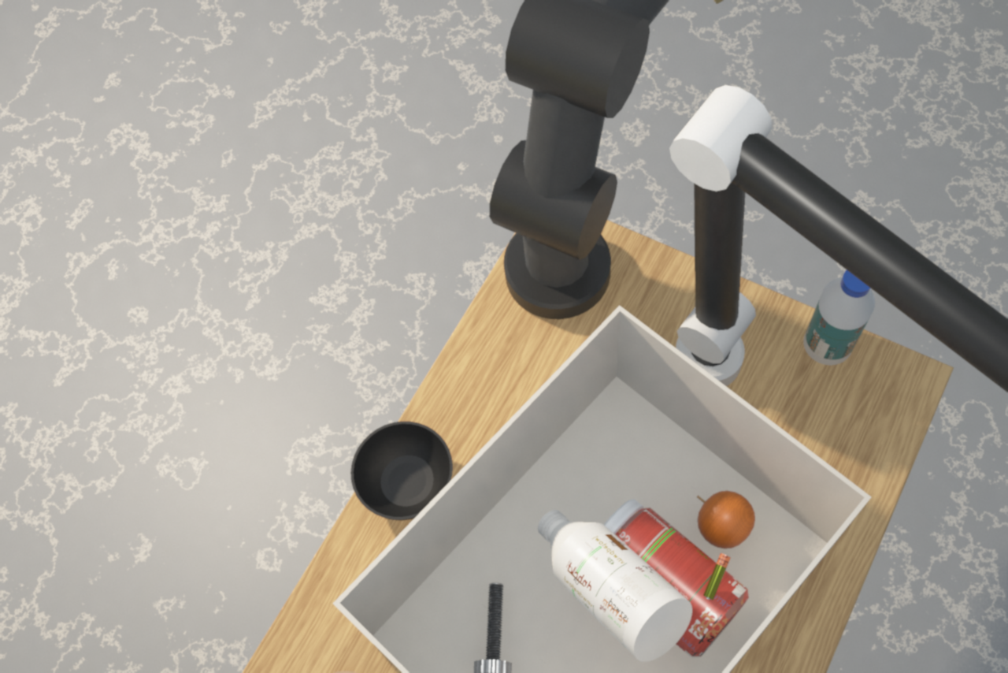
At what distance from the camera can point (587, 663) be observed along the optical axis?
110.7cm

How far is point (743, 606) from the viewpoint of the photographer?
112.0 cm

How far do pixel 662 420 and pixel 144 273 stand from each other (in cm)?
134.3

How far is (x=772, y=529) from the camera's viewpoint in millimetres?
1152

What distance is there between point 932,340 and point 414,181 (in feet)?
3.448

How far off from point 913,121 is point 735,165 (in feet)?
4.988

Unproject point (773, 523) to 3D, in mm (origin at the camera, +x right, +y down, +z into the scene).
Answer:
(287, 199, 1154)

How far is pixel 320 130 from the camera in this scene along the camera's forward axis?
230.3 cm

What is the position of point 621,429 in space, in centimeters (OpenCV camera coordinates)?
(13.2, 10.3, 121.2)

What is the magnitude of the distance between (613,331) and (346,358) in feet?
3.408

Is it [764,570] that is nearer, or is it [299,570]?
[764,570]

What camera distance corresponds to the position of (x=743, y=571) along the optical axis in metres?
1.135

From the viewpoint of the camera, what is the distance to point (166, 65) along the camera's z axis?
2410 mm

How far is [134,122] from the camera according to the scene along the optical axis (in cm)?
234.8

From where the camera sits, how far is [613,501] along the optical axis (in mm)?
1177

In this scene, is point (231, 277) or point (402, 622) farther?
point (231, 277)
